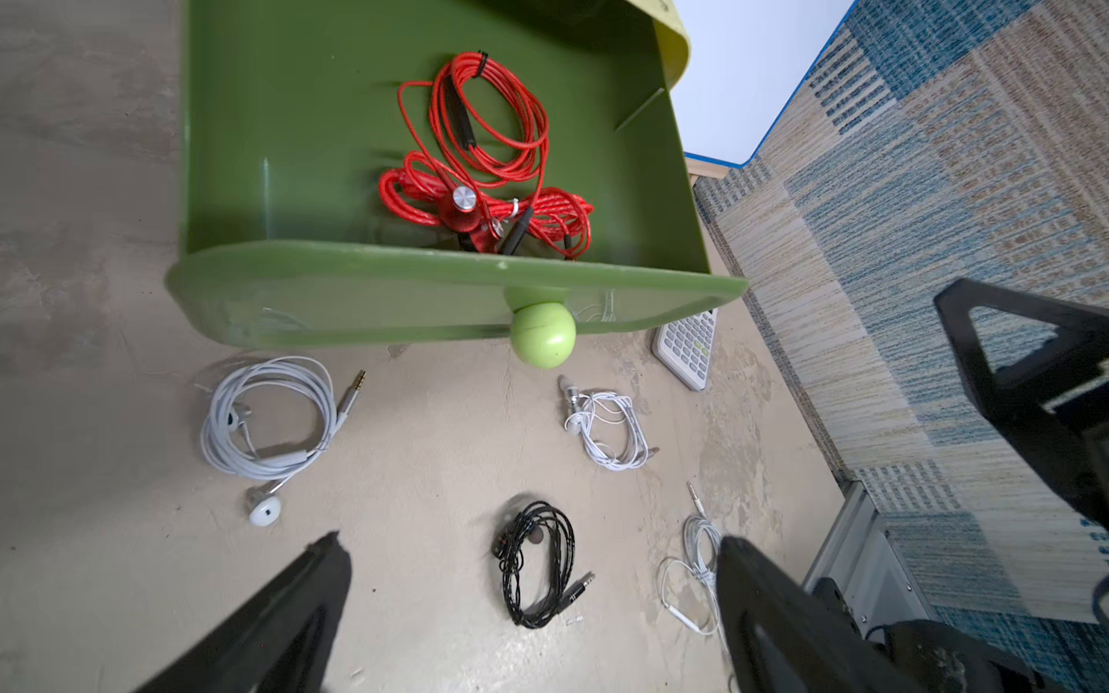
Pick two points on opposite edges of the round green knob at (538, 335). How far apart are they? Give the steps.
True span ≈ 2.3 cm
Edges: (510, 335), (575, 335)
Span in the image = 575 - 510 = 65 px
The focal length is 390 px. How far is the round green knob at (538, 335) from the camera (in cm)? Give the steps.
Depth = focal length · true span / span in the image = 390 · 2.3 / 65 = 13.8 cm
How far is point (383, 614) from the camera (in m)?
0.23
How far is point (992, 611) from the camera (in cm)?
50.7
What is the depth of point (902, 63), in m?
0.47
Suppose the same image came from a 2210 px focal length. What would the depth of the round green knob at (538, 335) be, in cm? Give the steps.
Depth = focal length · true span / span in the image = 2210 · 2.3 / 65 = 78.2 cm
